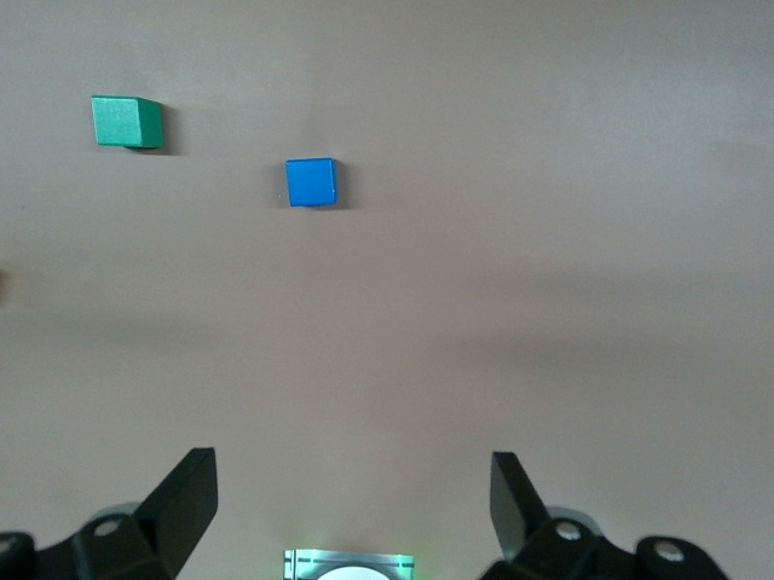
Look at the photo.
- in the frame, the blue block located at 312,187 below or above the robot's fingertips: Above.
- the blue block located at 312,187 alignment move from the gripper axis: Left by 7.1 cm; up by 13.3 cm.
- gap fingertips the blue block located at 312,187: 40.1 cm.
